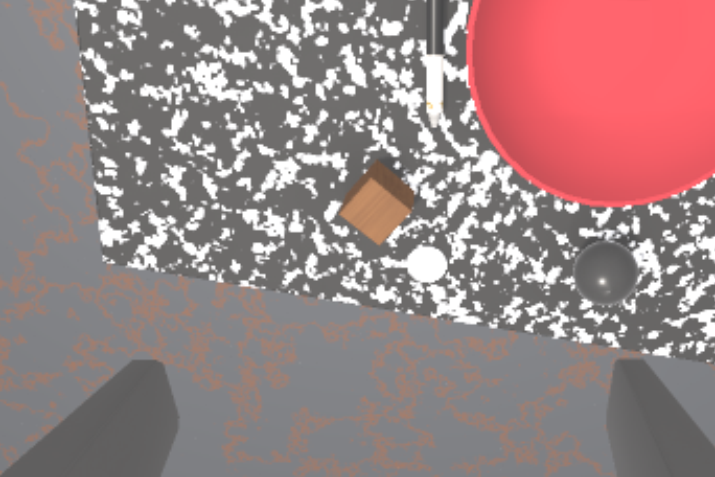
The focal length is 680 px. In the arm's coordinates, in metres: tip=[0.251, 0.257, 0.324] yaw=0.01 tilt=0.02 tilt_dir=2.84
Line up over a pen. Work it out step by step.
Pen: pixel (435, 24)
Spot straight below the gripper: (442, 38)
Error right in the image ≈ -0.003 m
Error up in the image ≈ 0.008 m
Image right, in the arm's axes = (cos(yaw), sin(yaw)) = (cos(0.01), sin(0.01)) = (1.000, 0.010)
Image up, in the arm's axes = (-sin(yaw), cos(yaw)) = (-0.010, 1.000)
Move = error right * image right + error up * image up = -0.003 * (1.000, 0.010) + 0.008 * (-0.010, 1.000) = (-0.003, 0.008) m
Target = tip + move = (0.251, 0.257) + (-0.003, 0.008) = (0.248, 0.265) m
Distance to move = sqrt((-0.003)^2 + 0.008^2) = 0.009 m
Lined up already (within 0.02 m)? 0.009 < 0.02, so yes
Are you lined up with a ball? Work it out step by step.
Ball: pixel (605, 273)
Spot straight below the gripper: (442, 38)
Error right in the image ≈ 0.096 m
Error up in the image ≈ -0.122 m
Image right, in the arm's axes = (cos(yaw), sin(yaw)) = (cos(0.01), sin(0.01)) = (1.000, 0.010)
Image up, in the arm's axes = (-sin(yaw), cos(yaw)) = (-0.010, 1.000)
Move = error right * image right + error up * image up = 0.096 * (1.000, 0.010) + (-0.122) * (-0.010, 1.000) = (0.097, -0.121) m
Target = tip + move = (0.251, 0.257) + (0.097, -0.121) = (0.348, 0.136) m
Distance to move = sqrt(0.097^2 + (-0.121)^2) = 0.155 m
Lined up (within 0.02 m)? 0.155 >= 0.02, so no
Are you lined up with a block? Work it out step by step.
Block: pixel (377, 203)
Spot straight below the gripper: (442, 38)
Error right in the image ≈ -0.037 m
Error up in the image ≈ -0.084 m
Image right, in the arm's axes = (cos(yaw), sin(yaw)) = (cos(0.01), sin(0.01)) = (1.000, 0.010)
Image up, in the arm's axes = (-sin(yaw), cos(yaw)) = (-0.010, 1.000)
Move = error right * image right + error up * image up = -0.037 * (1.000, 0.010) + (-0.084) * (-0.010, 1.000) = (-0.036, -0.084) m
Target = tip + move = (0.251, 0.257) + (-0.036, -0.084) = (0.215, 0.173) m
Distance to move = sqrt((-0.036)^2 + (-0.084)^2) = 0.091 m
Lined up (within 0.02 m)? 0.091 >= 0.02, so no
